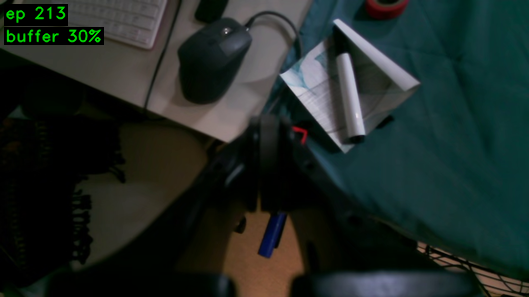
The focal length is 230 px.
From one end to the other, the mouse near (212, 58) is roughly 0.117 meters.
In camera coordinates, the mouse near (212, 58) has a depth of 0.265 meters.
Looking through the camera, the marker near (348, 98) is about 0.244 meters away.
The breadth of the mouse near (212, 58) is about 0.072 meters.
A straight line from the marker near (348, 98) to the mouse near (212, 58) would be 0.164 meters long.
